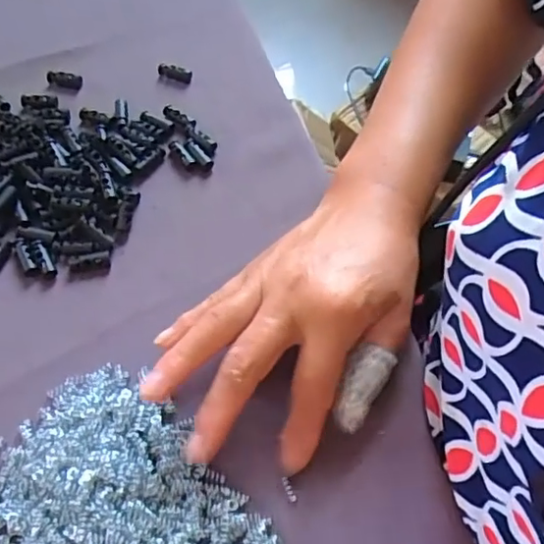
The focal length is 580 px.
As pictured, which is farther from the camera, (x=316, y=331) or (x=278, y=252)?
(x=278, y=252)

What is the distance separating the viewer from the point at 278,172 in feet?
1.310

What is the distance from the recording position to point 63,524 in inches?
10.38

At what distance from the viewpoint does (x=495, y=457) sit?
250 mm

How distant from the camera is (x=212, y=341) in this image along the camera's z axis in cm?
27.4

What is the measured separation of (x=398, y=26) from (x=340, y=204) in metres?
1.380

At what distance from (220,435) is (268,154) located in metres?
0.206

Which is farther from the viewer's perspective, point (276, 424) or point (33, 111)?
point (33, 111)

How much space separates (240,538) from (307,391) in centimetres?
7.8

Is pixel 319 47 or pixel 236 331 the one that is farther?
pixel 319 47

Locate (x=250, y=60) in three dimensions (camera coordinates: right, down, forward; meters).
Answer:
(-0.017, -0.163, 0.449)

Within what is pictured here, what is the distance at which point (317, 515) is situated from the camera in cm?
28.5

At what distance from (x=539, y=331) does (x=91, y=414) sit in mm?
209

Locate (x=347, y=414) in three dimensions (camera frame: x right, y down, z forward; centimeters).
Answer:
(3.7, 7.1, 28.8)

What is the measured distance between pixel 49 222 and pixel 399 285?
0.214 meters

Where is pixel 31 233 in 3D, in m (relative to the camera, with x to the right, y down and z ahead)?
(-0.148, -0.024, 0.352)

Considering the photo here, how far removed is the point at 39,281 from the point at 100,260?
38 millimetres

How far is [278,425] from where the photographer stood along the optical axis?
0.304m

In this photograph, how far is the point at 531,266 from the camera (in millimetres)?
216

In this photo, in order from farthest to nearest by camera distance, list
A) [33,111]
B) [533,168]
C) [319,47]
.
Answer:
1. [319,47]
2. [33,111]
3. [533,168]

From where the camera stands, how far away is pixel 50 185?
14.29 inches

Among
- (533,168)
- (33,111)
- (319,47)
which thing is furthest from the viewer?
(319,47)

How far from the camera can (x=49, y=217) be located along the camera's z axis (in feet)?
1.165
